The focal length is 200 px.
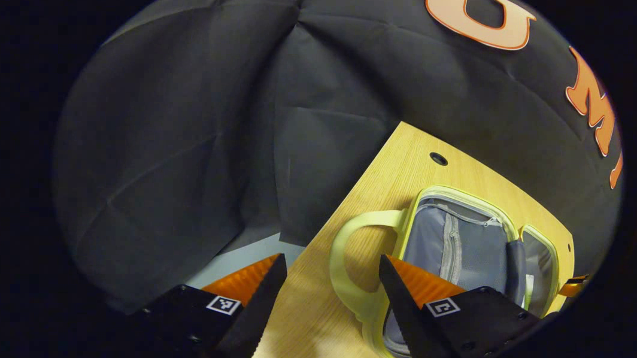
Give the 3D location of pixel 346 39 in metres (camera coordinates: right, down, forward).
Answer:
(0.071, -0.478, 0.426)

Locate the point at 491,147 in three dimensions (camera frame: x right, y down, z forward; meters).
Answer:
(0.527, -0.110, 0.402)

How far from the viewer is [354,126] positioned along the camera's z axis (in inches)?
24.73

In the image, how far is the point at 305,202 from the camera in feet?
2.89

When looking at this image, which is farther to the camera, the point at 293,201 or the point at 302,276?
the point at 293,201

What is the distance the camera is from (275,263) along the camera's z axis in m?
0.13

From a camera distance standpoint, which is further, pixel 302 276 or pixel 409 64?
pixel 409 64

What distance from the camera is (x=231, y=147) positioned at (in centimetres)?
57.6

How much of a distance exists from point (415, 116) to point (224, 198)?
0.76 m

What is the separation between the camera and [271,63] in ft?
1.57

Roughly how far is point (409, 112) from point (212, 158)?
0.64m

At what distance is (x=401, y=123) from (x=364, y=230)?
46.3 centimetres

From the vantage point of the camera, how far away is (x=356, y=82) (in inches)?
20.77

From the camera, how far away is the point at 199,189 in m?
0.55

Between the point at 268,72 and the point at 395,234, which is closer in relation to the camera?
the point at 395,234

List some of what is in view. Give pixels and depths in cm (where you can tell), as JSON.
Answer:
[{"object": "suitcase", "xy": [425, 239], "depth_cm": 22.8}, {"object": "looped handle", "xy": [337, 257]}]

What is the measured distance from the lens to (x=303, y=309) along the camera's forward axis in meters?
0.17

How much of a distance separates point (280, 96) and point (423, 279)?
0.66 meters
